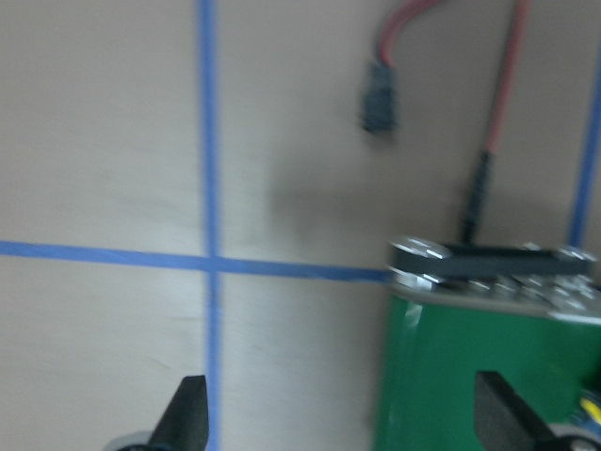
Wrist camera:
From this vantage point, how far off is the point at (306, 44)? 26.1cm
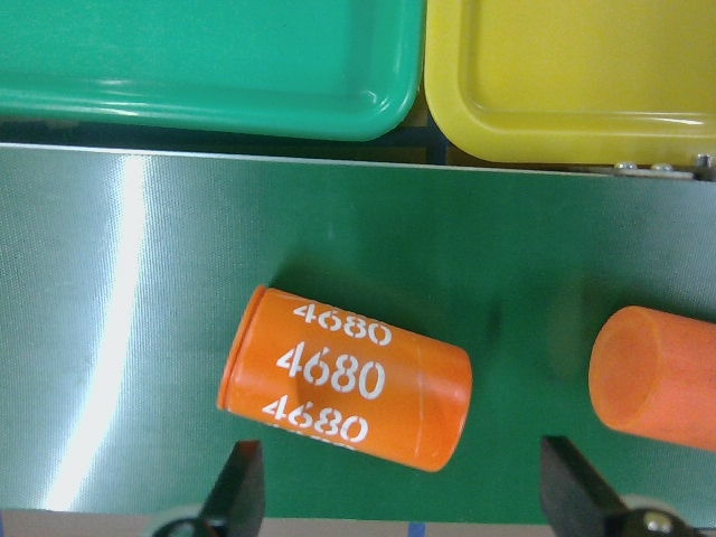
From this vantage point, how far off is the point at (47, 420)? 21.0cm
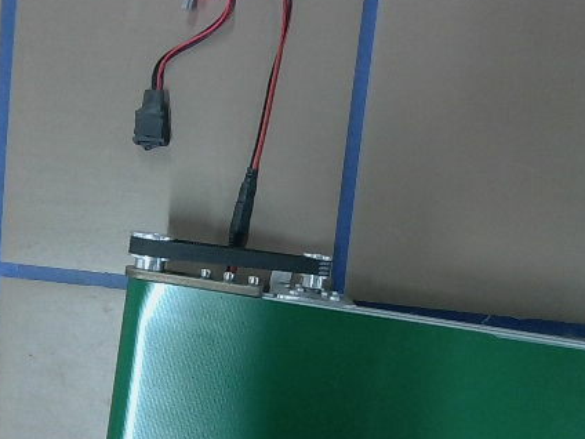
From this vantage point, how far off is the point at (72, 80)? 43.2cm
